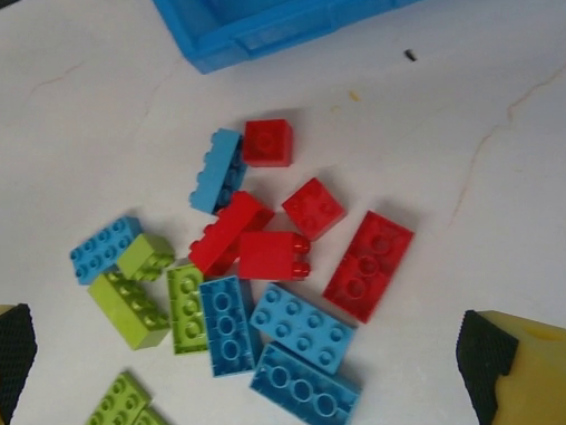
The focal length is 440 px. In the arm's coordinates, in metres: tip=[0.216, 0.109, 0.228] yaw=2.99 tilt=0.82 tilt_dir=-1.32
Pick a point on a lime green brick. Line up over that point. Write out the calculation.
Lime green brick: at (148, 256)
Spot straight below the gripper: (367, 308)
Error right in the picture ≈ -0.155 m
Error up in the picture ≈ 0.035 m
Picture right, in the arm's axes = (cos(yaw), sin(yaw)) = (cos(2.99), sin(2.99)) = (-0.989, 0.151)
Picture up, in the arm's axes = (-sin(yaw), cos(yaw)) = (-0.151, -0.989)
Move = error right × picture right + error up × picture up = -0.155 × (-0.989, 0.151) + 0.035 × (-0.151, -0.989) = (0.148, -0.058) m
Target = tip + move = (0.216, 0.109) + (0.148, -0.058) = (0.364, 0.051) m
Distance to move = √(0.148² + (-0.058)²) = 0.159 m
Lined up before the move (within 0.02 m)? 0.159 ≥ 0.02, so no
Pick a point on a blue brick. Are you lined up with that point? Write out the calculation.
Blue brick: at (322, 398)
Spot straight below the gripper: (367, 308)
Error right in the picture ≈ -0.031 m
Error up in the picture ≈ -0.054 m
Picture right, in the arm's axes = (cos(yaw), sin(yaw)) = (cos(2.99), sin(2.99)) = (-0.989, 0.151)
Picture up, in the arm's axes = (-sin(yaw), cos(yaw)) = (-0.151, -0.989)
Move = error right × picture right + error up × picture up = -0.031 × (-0.989, 0.151) + (-0.054) × (-0.151, -0.989) = (0.039, 0.049) m
Target = tip + move = (0.216, 0.109) + (0.039, 0.049) = (0.255, 0.158) m
Distance to move = √(0.039² + 0.049²) = 0.063 m
Lined up (within 0.02 m)? 0.063 ≥ 0.02, so no
